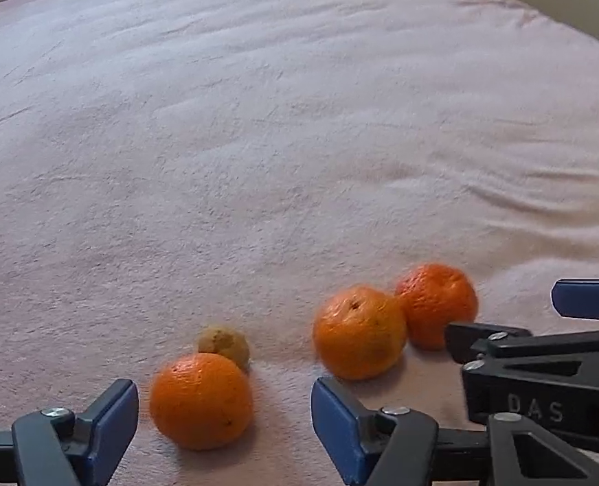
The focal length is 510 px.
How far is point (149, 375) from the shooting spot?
25.7cm

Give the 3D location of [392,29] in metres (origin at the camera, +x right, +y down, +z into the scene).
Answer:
(0.146, -0.316, 0.710)

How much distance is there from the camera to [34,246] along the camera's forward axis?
1.118 feet

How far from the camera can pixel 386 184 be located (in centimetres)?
38.6

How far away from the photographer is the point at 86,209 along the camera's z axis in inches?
14.69

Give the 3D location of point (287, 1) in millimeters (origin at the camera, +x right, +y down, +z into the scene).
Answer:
(-10, -422, 829)

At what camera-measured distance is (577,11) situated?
59.69 inches

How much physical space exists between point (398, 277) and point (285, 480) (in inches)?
5.67

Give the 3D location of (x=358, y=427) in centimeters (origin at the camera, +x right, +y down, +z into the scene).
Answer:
(1.4, 4.0, 10.6)

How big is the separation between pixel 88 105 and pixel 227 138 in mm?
196

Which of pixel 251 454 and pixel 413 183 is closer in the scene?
pixel 251 454

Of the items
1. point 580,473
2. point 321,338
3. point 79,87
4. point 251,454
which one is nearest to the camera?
point 580,473

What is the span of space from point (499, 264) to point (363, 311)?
0.124m

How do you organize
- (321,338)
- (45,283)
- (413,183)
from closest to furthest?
(321,338)
(45,283)
(413,183)

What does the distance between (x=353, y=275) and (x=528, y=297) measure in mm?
113

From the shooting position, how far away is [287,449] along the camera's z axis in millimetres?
228

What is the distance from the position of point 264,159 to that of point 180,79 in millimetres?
219

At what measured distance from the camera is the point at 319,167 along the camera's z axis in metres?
0.407

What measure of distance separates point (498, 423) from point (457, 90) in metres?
0.500

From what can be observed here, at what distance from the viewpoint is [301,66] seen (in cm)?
58.1

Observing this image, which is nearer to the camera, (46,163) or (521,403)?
(521,403)

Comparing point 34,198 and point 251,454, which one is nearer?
point 251,454

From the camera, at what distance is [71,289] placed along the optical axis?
0.306 m
